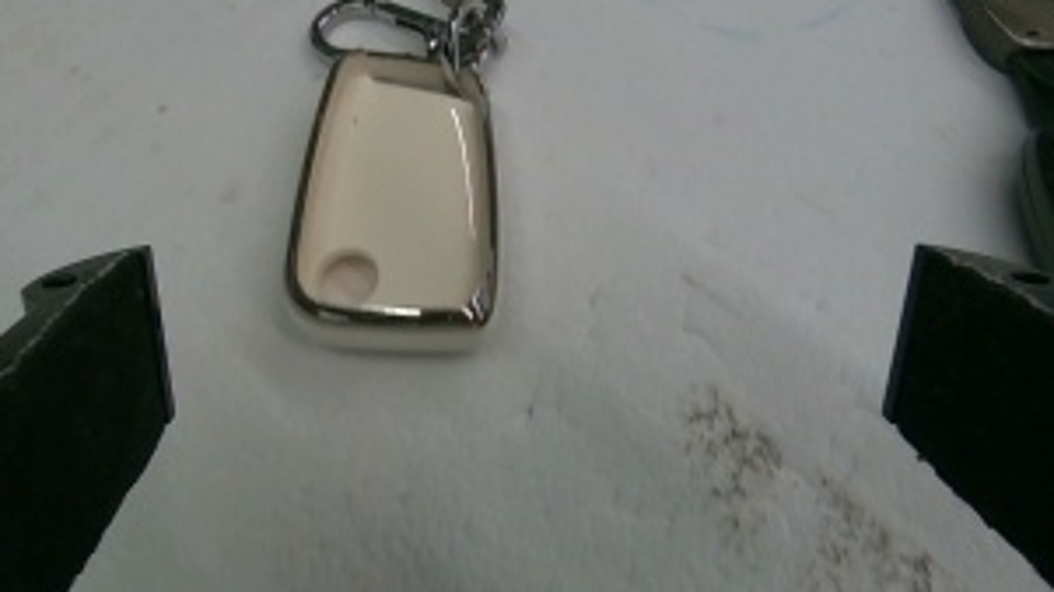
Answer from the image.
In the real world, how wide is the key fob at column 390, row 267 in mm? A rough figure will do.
approximately 38 mm
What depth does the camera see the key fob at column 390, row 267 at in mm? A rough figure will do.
approximately 144 mm
